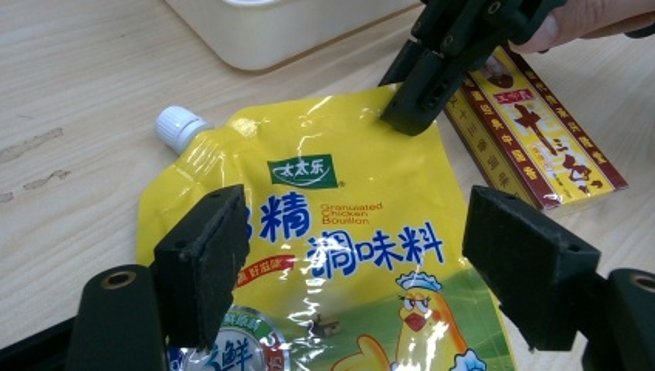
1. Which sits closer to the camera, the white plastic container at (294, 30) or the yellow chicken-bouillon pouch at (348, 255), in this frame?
the yellow chicken-bouillon pouch
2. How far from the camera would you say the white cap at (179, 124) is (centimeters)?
16.0 centimeters
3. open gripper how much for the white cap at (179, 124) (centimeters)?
1.9 centimeters
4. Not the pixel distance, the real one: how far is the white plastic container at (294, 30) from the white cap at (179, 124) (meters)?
0.084 meters
